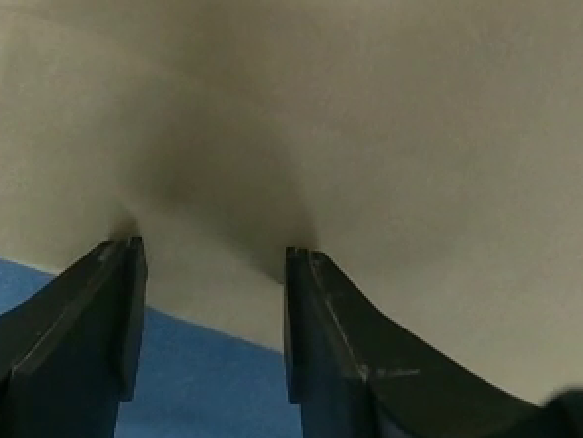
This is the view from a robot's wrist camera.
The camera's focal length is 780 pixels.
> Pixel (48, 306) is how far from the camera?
10.8 centimeters
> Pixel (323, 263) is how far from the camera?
13.5 centimeters
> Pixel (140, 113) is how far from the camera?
13.6 centimeters
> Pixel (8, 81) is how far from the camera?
13.0 centimeters
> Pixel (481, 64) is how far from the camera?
13.8 centimeters
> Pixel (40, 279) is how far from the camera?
15.0 centimeters
